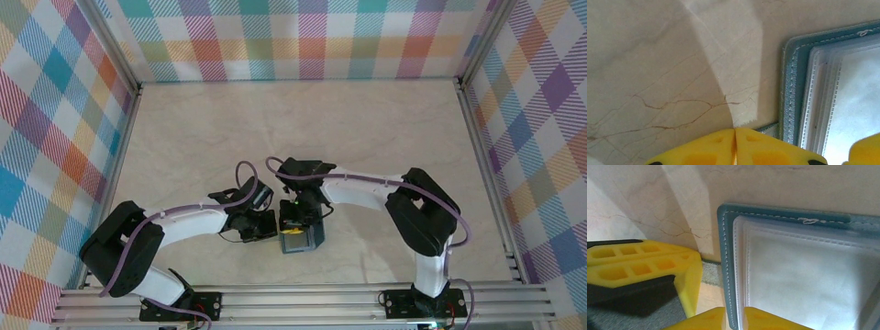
The card holder near <792, 83> sideways from the fingers: how far in millimetres? Answer in JSON. Positive means right.
Answer: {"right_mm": 25}
How far in front of the tool tip does the card holder near <792, 83> sit along the gripper's axis, ignoring sideways offset in millimetres? Answer in JSON.
Answer: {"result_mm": 9}
vertical offset, wrist-cam image, gripper line to the card holder near <792, 83>
Give it in millimetres. Answer in JSON. Use signs: + is down.
Answer: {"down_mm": -22}
